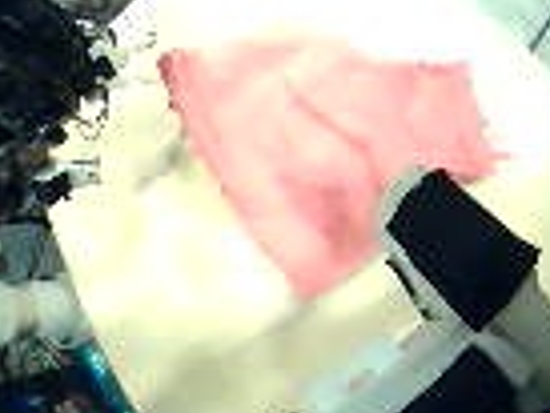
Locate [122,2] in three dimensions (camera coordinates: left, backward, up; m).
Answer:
(0.894, -1.386, 1.219)

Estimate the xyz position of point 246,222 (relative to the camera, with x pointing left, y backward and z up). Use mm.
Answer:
(32, -361, -20)

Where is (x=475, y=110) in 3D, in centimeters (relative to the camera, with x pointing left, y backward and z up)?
(-25.4, -33.5, 10.4)

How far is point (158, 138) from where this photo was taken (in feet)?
1.416

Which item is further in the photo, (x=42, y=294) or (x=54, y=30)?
(x=42, y=294)

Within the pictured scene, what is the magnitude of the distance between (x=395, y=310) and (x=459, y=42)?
1.138 feet

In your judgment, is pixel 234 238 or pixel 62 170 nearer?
pixel 62 170

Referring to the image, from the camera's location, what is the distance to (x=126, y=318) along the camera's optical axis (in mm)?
421

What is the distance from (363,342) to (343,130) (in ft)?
0.803

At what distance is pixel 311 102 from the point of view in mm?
337

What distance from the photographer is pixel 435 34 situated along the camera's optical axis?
351mm

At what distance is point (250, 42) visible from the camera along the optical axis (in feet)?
1.083

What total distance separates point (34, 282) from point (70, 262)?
0.072m

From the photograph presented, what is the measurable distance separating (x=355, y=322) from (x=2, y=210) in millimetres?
374

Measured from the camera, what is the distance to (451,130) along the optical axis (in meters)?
0.332

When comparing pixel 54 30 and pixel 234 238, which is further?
pixel 234 238

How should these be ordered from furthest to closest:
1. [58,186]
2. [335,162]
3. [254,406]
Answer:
[254,406], [335,162], [58,186]

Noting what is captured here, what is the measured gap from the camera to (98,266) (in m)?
0.439

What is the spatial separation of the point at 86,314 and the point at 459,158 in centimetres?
57.5

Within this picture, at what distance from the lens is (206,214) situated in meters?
0.405

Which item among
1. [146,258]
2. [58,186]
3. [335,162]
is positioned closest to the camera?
[58,186]

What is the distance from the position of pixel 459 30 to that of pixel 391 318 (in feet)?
1.237

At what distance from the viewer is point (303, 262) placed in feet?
1.118
